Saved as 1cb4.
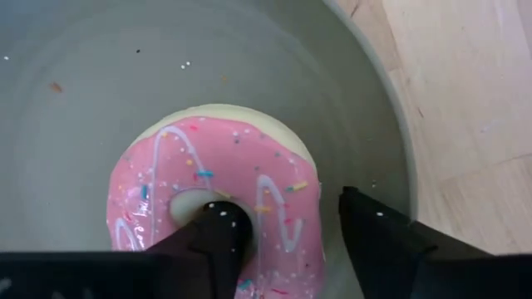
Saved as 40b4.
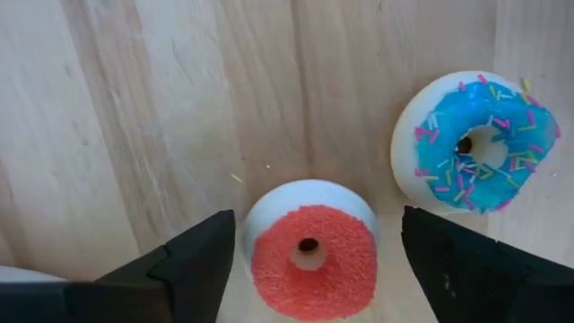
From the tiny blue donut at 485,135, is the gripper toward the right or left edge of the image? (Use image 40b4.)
Left.
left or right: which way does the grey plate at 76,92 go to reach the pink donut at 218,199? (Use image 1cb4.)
Right.
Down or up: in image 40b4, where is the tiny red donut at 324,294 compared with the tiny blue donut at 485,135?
Down.
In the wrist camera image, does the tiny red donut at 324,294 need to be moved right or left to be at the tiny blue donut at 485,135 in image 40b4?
Right.
